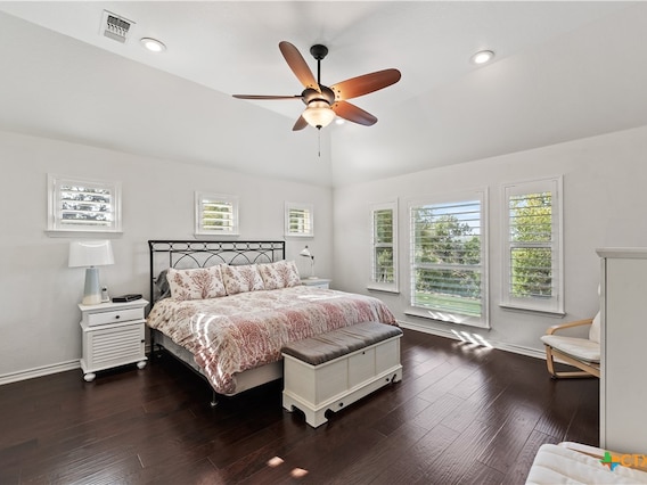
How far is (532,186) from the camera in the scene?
3705 mm

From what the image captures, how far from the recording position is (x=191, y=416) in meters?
2.54

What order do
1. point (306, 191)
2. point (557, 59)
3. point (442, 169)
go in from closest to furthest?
point (557, 59), point (442, 169), point (306, 191)

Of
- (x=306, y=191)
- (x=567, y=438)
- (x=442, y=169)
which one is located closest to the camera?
(x=567, y=438)

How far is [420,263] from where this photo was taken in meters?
4.90

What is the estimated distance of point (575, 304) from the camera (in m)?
3.39

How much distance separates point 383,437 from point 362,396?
54cm

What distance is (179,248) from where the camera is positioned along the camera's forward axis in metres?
4.40

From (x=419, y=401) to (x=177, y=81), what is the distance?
4052mm

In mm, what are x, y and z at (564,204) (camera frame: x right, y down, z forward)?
(2834, -448, 3460)

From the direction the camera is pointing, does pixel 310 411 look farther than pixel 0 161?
No

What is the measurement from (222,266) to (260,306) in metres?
1.28

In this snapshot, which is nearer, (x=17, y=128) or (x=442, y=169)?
(x=17, y=128)

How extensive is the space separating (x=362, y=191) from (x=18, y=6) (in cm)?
470

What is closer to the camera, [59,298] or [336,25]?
[336,25]

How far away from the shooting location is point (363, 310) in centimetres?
350

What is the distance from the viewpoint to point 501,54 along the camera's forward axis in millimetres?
2731

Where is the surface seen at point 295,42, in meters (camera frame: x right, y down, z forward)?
(-0.23, -1.69, 2.57)

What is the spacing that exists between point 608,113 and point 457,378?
3140mm

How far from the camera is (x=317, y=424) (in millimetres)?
2350

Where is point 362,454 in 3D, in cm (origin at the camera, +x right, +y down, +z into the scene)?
(27, 143, 203)

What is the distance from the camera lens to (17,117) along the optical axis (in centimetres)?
316

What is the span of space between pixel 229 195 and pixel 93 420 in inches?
128
